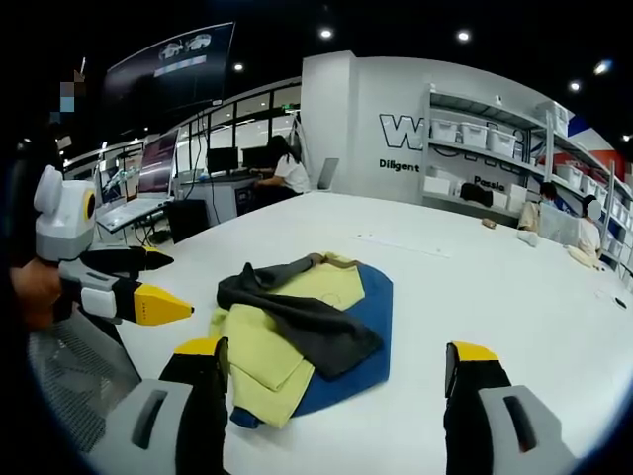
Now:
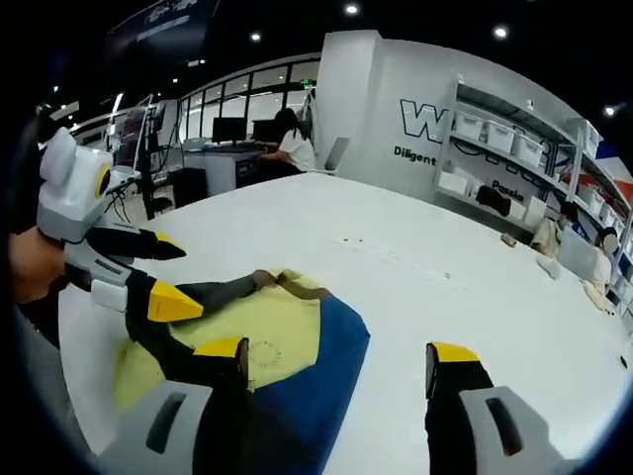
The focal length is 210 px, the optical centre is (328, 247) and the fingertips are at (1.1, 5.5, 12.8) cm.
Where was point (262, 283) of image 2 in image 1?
[316, 261]
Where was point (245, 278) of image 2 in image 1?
[303, 259]
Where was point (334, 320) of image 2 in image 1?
[368, 276]
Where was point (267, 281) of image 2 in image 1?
[318, 260]
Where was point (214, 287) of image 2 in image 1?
[280, 268]
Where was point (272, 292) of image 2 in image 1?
[322, 267]
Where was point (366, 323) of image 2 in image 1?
[389, 277]
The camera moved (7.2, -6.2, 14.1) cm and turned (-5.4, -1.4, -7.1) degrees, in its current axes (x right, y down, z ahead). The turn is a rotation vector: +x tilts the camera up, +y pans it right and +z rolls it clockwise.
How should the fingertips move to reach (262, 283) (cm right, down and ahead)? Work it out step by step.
Same point in image 1: (316, 261)
Lens distortion: small
With the camera's turn undone = (316, 261) rotated by (5.4, 1.4, 7.1) degrees = (321, 240)
Disparity in x = 321 − 262 = 59 px
Pixels from centre = 321 − 328 = -7 px
Depth = (focal length × move right − pixels from centre × move ahead) ÷ disparity = (210 × 7.2 − (-7) × 14.1) ÷ 59 = (1512 − (-98.7)) ÷ 59 = 1610.7 ÷ 59 = 27.3 cm
Right of the camera ≈ -9.0 cm
Down from the camera ≈ 4.9 cm
From the fingertips = (right, down, depth) − fingertips = (-9.0, 4.9, 27.3) − (1.1, 5.5, 12.8) = (-10.1, -0.6, 14.5) cm
Would the fingertips close on that exact spot? no
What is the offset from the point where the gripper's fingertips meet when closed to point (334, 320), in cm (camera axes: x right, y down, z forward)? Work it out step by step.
Same point in image 1: (368, 276)
Lens distortion: small
With the camera's turn undone = (368, 276) rotated by (5.4, 1.4, 7.1) degrees = (370, 261)
Disparity in y = 261 − 320 = -59 px
Pixels from centre = 261 − 247 = 14 px
Depth = (focal length × move down − pixels from centre × move ahead) ÷ disparity = (210 × (-6.2) − 14 × 14.1) ÷ (-59) = (-1302 − 197.4) ÷ (-59) = -1499.4 ÷ (-59) = 25.4 cm
Right of the camera ≈ 0.8 cm
Down from the camera ≈ 9.2 cm
From the fingertips = (right, down, depth) − fingertips = (0.8, 9.2, 25.4) − (1.1, 5.5, 12.8) = (-0.3, 3.7, 12.6) cm
Would the fingertips close on that exact spot? no
